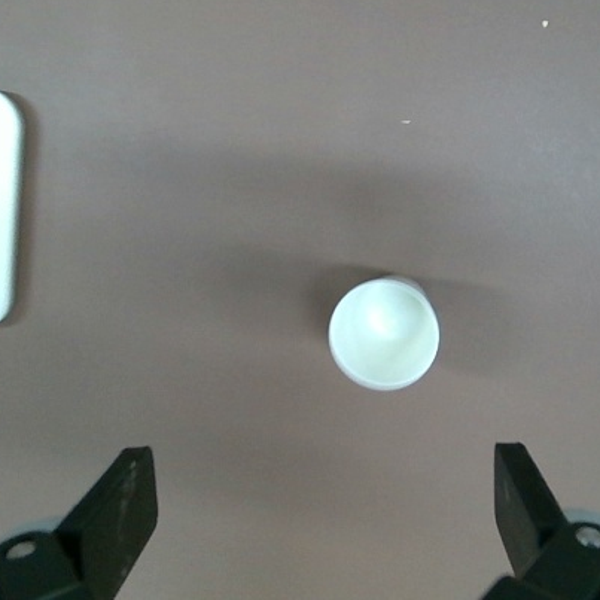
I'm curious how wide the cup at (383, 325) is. Best guess: 7.7 centimetres.
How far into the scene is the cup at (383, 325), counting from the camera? I'd say 43.8 centimetres.
